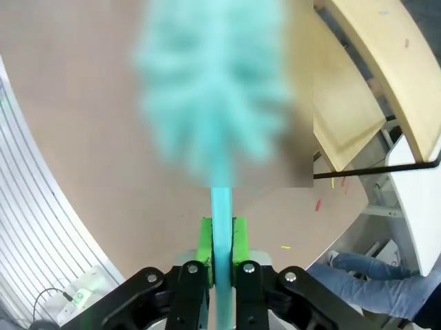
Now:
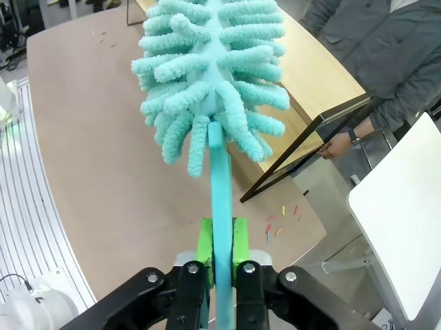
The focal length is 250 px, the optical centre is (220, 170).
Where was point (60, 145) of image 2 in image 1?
[62, 136]
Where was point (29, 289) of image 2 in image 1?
[69, 298]
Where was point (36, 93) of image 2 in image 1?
[14, 69]
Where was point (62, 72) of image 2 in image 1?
[42, 31]
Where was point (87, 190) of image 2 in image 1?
[113, 190]
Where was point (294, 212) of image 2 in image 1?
[342, 183]
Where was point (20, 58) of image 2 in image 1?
out of view
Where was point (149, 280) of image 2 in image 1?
on the gripper
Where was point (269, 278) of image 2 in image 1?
on the gripper
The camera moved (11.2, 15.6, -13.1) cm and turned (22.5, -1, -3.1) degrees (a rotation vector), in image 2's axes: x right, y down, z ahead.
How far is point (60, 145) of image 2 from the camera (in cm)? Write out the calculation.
Same point in image 1: (62, 136)
Lens distortion: too large to triangulate
Depth by eye ≈ 57.5 cm
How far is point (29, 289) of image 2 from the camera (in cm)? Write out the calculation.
Same point in image 1: (69, 298)
Lens distortion: too large to triangulate
Depth by eye ≈ 47.9 cm
